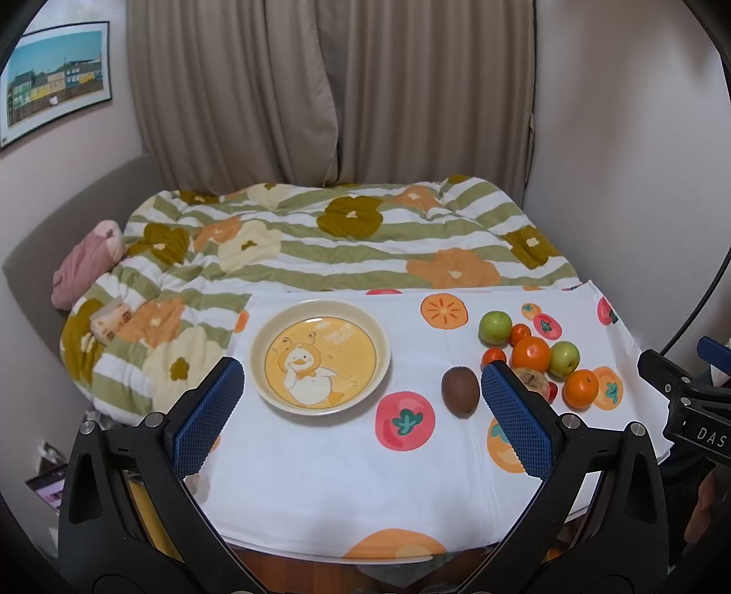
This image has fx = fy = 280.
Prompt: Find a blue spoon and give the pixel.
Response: This image doesn't seem to have a blue spoon in it.

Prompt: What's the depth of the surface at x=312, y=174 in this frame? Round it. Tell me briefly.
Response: Estimated at 128 cm.

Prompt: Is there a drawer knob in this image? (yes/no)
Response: no

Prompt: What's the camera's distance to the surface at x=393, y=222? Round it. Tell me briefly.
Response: Maybe 98 cm.

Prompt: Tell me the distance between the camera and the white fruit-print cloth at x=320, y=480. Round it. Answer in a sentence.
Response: The camera is 26 cm from the white fruit-print cloth at x=320, y=480.

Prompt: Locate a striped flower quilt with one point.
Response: x=320, y=238

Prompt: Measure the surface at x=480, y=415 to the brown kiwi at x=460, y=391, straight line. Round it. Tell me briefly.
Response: Looks like 5 cm.

